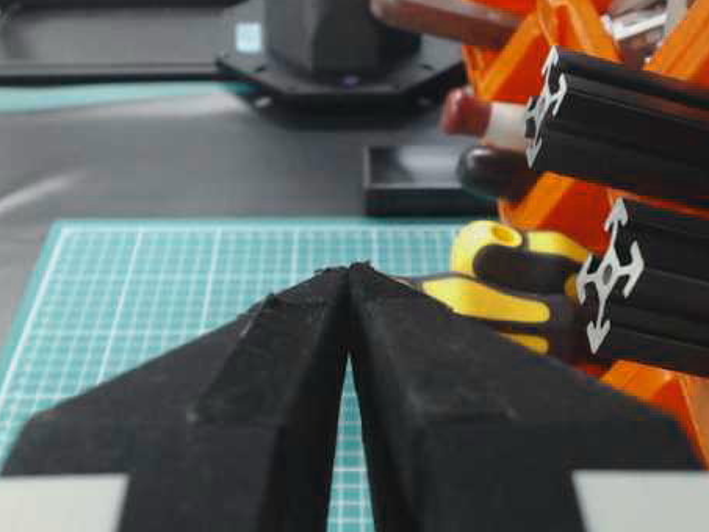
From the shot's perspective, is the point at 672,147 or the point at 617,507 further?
the point at 672,147

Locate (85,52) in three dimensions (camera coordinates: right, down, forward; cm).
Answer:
(-20.5, -16.3, 76.9)

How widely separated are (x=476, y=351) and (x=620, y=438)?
0.083ft

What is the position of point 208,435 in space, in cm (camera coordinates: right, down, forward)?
(-1.2, 1.4, 8.1)

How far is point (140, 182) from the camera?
2.060 ft

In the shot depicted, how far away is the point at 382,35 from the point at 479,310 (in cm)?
41.6

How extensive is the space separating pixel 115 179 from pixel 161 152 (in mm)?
38

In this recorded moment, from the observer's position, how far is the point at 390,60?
693mm

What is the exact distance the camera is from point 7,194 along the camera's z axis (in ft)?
2.03

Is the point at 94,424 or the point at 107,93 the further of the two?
the point at 107,93

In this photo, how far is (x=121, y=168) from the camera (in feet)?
2.10

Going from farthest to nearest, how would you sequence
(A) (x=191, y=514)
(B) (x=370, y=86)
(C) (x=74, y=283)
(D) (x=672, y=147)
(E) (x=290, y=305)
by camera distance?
(B) (x=370, y=86) → (C) (x=74, y=283) → (D) (x=672, y=147) → (E) (x=290, y=305) → (A) (x=191, y=514)

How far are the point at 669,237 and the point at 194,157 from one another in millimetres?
487

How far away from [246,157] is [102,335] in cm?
17.7

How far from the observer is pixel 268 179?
2.066ft

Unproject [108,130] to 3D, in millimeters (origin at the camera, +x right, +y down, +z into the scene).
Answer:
(-164, -91, 676)

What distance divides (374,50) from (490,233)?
1.273ft

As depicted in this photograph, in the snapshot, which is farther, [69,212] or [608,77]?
[69,212]

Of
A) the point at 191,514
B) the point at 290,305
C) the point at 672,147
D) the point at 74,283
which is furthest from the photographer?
the point at 74,283

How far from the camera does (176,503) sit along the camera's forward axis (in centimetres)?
7.6

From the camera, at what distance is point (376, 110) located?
0.69 m

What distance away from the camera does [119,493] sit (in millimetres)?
74

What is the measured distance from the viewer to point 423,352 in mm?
106
